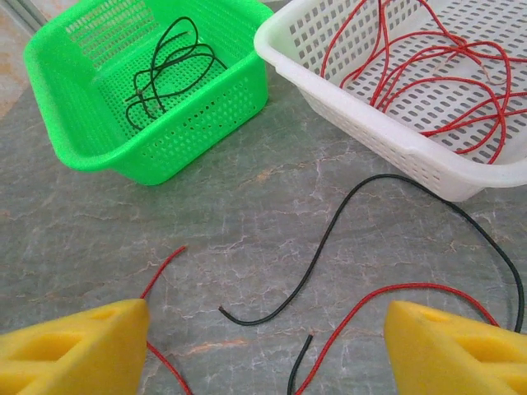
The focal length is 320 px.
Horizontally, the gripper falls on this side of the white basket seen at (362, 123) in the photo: left
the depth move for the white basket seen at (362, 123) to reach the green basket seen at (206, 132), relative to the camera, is farther
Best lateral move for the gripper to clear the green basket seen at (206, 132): right.
